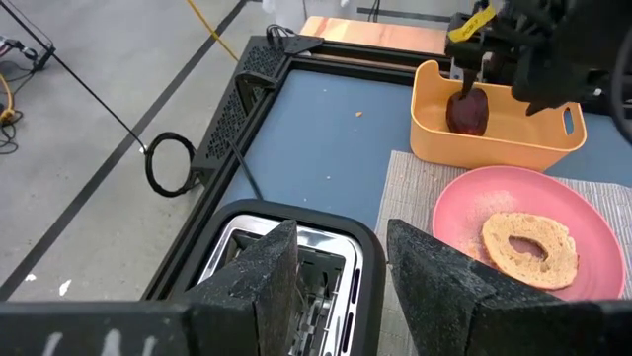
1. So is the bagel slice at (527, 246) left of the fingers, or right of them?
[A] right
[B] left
A
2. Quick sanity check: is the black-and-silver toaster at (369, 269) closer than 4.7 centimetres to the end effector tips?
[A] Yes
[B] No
B
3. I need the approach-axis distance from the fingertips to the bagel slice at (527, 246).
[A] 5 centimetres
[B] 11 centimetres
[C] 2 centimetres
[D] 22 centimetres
D
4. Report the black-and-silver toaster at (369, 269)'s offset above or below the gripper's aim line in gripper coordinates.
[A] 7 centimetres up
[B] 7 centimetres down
B
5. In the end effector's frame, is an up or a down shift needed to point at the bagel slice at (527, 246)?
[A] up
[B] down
B
